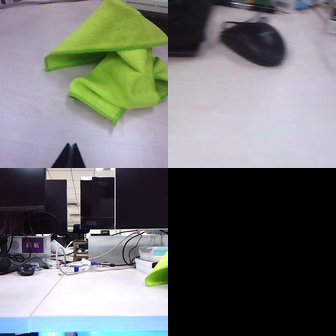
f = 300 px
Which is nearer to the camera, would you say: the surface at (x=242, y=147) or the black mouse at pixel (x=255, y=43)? the surface at (x=242, y=147)
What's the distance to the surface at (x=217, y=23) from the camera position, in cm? approx. 51.6 cm
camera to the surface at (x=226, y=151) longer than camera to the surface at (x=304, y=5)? nope
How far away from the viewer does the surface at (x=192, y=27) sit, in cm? approx. 40.9 cm
